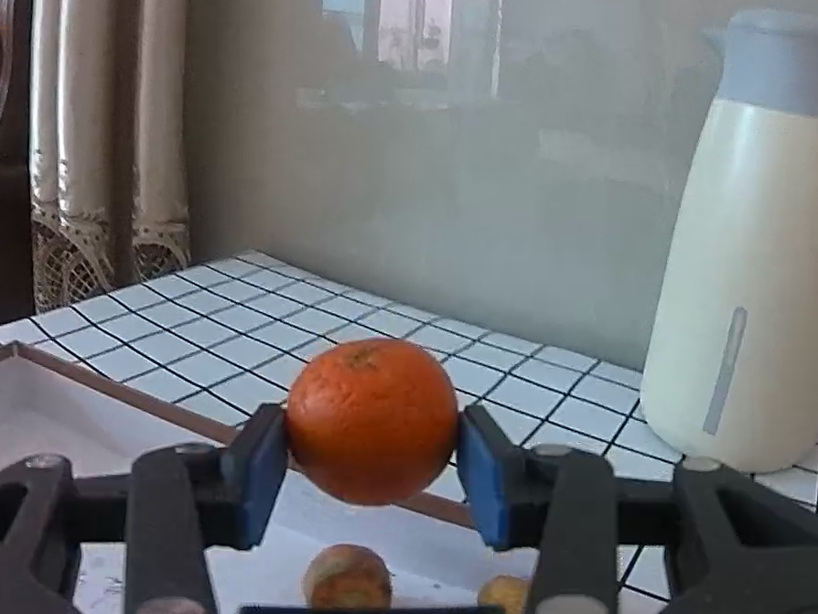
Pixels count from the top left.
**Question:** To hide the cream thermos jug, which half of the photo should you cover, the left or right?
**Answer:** Right.

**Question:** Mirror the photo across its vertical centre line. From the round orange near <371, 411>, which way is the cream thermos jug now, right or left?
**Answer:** Left.

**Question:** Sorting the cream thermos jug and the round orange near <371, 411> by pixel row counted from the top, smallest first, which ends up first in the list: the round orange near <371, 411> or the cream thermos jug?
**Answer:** The cream thermos jug.

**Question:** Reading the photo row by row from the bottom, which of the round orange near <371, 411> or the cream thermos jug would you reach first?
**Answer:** The round orange.

